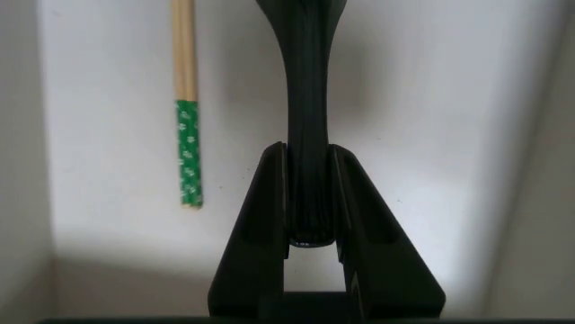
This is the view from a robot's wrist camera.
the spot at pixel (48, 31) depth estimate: 19.5 centimeters
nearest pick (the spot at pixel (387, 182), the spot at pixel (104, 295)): the spot at pixel (387, 182)
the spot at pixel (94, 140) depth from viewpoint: 21.5 centimeters
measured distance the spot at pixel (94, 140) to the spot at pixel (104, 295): 13.6 centimeters
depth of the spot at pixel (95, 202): 22.7 centimeters
